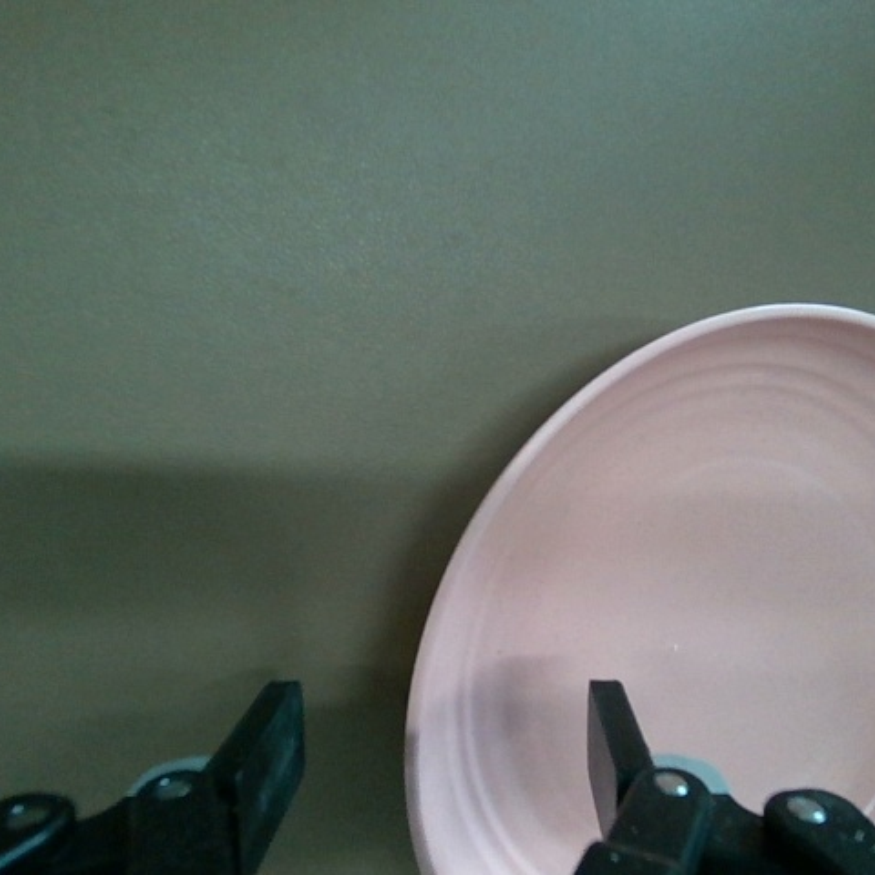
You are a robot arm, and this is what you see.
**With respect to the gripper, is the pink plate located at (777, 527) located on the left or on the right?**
Right, no doubt.

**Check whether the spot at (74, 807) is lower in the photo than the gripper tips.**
Yes.

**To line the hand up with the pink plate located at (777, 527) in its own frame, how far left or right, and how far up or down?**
Move the gripper 3.6 in to the right and 1.4 in up.

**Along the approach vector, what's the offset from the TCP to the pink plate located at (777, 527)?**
Still 1.6 in.

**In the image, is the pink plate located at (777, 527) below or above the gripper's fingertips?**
In the image, the pink plate located at (777, 527) is above the gripper's fingertips.

